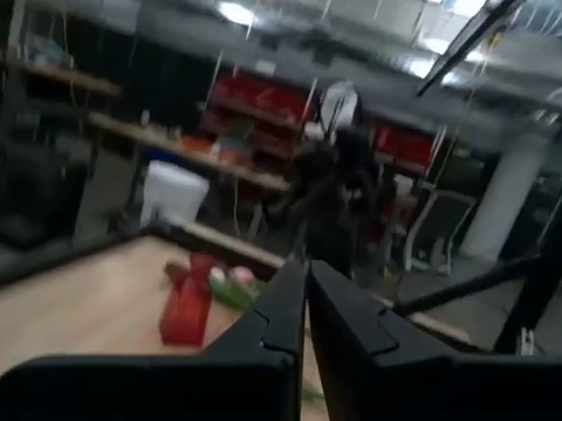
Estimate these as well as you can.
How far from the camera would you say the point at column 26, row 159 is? The camera is 2.05 m from the point at column 26, row 159.
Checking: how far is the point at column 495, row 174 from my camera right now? Looks like 4.24 m.
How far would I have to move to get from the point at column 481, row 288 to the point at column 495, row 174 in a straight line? That's roughly 4.12 m.
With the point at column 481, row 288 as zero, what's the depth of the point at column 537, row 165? by 3.48 m
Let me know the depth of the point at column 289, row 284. The point at column 289, row 284 sits about 0.09 m away.
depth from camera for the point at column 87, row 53 The camera is 4.13 m from the point at column 87, row 53.
